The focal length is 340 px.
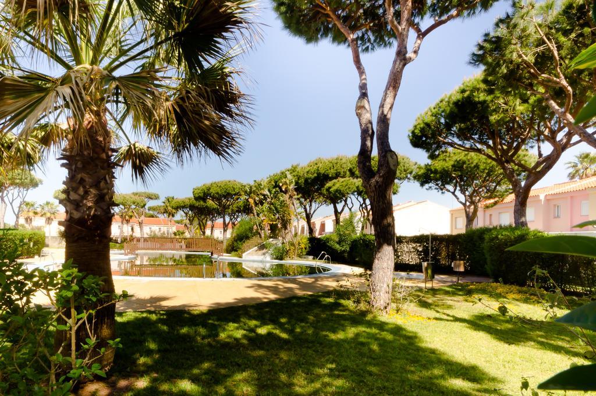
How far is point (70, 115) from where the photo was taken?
332 cm

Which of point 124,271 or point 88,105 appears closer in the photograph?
point 88,105

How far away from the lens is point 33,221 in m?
53.9

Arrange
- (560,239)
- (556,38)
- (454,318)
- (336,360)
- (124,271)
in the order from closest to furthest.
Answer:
(560,239), (336,360), (454,318), (556,38), (124,271)

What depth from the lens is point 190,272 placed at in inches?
491

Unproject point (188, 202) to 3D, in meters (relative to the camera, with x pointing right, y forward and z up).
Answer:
(-12.21, 37.75, -0.49)

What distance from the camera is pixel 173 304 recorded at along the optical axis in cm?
632

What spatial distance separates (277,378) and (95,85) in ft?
11.1

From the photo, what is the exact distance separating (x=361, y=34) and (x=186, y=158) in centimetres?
693

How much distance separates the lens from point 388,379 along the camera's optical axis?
3.60m

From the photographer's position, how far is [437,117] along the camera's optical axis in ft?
48.0

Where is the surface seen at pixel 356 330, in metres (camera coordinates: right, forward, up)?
(0.89, 5.18, -2.02)

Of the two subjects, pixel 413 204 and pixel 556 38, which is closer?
pixel 556 38

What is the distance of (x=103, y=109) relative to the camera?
337cm

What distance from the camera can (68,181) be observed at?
337 centimetres

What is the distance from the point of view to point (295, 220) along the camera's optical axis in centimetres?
1864

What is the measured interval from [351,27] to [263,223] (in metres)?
13.0

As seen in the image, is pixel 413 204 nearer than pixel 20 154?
No

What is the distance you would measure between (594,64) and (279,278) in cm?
972

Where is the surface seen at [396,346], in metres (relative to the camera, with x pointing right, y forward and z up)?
(1.32, 4.56, -2.00)

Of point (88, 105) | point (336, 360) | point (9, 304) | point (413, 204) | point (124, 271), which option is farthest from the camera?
point (413, 204)

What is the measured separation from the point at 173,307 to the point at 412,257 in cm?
1194

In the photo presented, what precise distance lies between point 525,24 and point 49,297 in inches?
468
